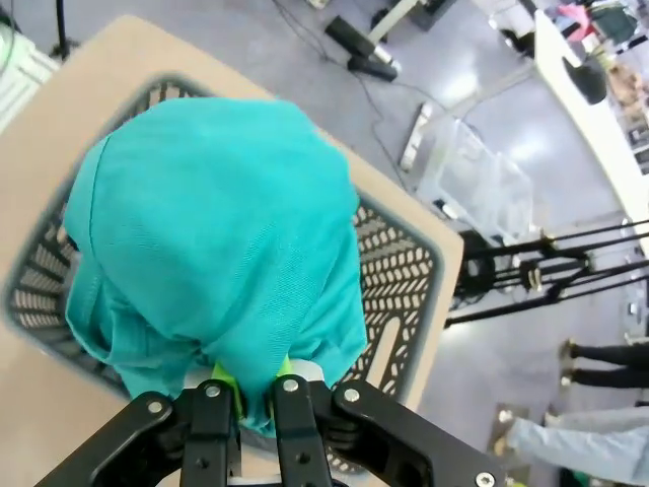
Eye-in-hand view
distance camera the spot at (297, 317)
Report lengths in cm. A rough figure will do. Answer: 12
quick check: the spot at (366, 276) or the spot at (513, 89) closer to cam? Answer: spot at (366, 276)
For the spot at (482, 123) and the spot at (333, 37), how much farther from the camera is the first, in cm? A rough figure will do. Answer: 54
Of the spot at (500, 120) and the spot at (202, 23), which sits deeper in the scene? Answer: spot at (500, 120)
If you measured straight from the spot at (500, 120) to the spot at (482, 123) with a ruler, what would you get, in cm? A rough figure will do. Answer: 29
